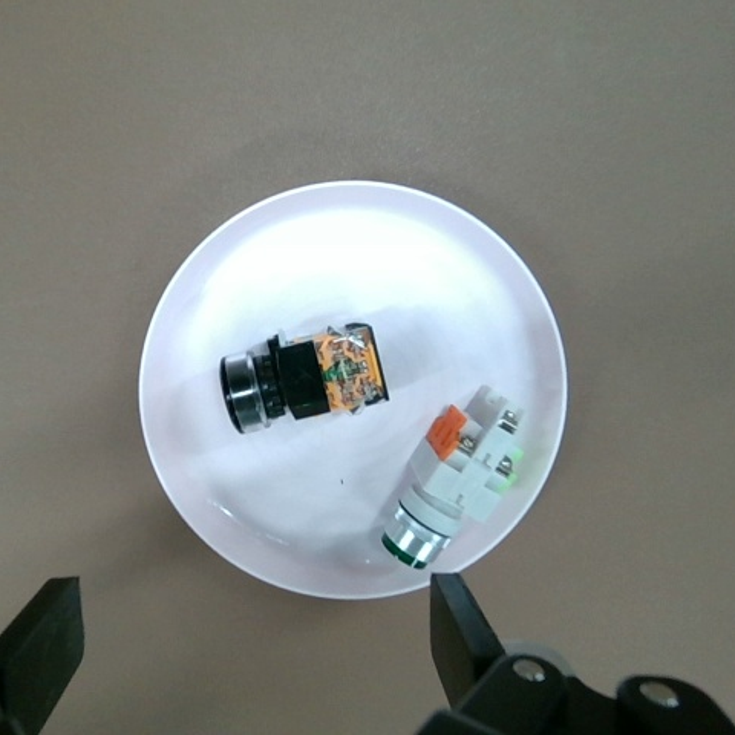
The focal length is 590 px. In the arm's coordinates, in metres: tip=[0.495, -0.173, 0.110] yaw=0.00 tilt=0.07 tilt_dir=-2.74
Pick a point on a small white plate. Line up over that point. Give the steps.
Small white plate: pixel (293, 498)
Spot straight below the gripper: (284, 462)
Error right in the picture: about 0.004 m
Error up in the picture: about -0.018 m
Picture right, in the arm's axes = (cos(yaw), sin(yaw)) = (cos(0.00), sin(0.00)) = (1.000, 0.000)
Picture up, in the arm's axes = (-sin(yaw), cos(yaw)) = (0.000, 1.000)
Move = error right * picture right + error up * picture up = 0.004 * (1.000, 0.000) + (-0.018) * (0.000, 1.000) = (0.004, -0.018) m
Goal = tip + move = (0.495, -0.173) + (0.004, -0.018) = (0.499, -0.191) m
Distance to move = sqrt(0.004^2 + (-0.018)^2) = 0.018 m
Already lined up (within 0.02 m)? 0.018 < 0.02, so yes
